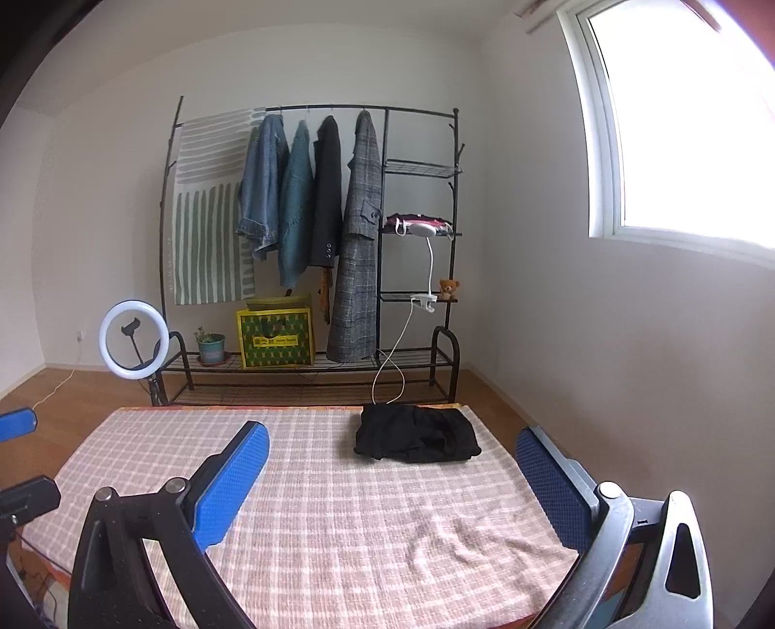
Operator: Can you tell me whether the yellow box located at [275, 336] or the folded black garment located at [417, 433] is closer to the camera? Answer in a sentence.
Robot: Between the yellow box located at [275, 336] and the folded black garment located at [417, 433], the one that comes first in depth is the folded black garment.
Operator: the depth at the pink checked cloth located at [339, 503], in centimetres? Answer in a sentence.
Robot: The pink checked cloth located at [339, 503] lies at roughly 50 centimetres from the camera.
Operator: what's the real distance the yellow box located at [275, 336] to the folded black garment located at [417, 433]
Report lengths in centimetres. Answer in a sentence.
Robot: The real-world distance between the yellow box located at [275, 336] and the folded black garment located at [417, 433] is approximately 82 centimetres.
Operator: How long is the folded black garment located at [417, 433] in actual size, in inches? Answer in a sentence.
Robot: At its longest, the folded black garment located at [417, 433] measures roughly 11 inches.
